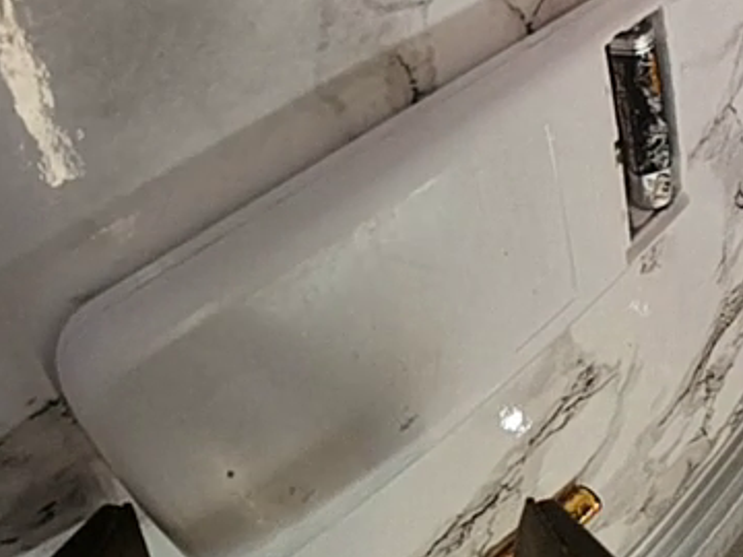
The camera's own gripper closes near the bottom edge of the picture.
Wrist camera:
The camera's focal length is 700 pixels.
Prompt: remaining gripper advance to the dark battery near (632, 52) (centimeters)? Number only.
Response: 5.8

Prompt: Relative to the gripper, how far over to the left or right is the dark battery (centimeters)?
Response: 5.7 right

